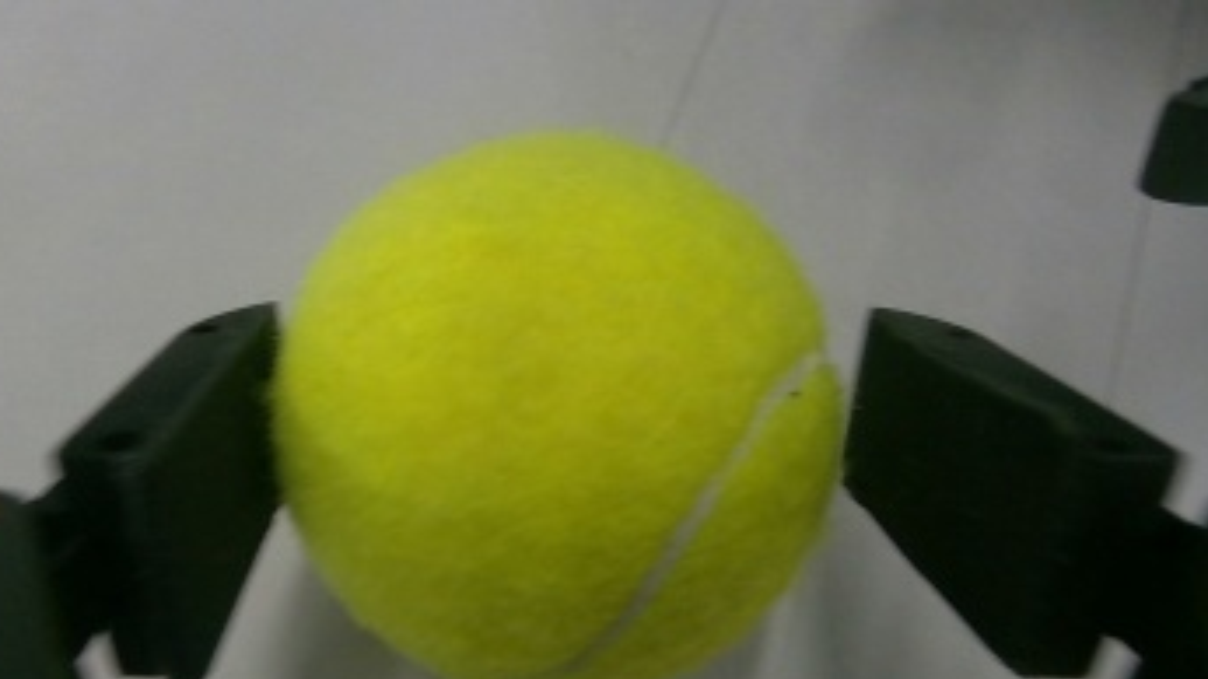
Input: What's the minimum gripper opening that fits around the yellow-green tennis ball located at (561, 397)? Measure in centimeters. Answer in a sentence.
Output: Measured across, the yellow-green tennis ball located at (561, 397) comes to 5.4 cm.
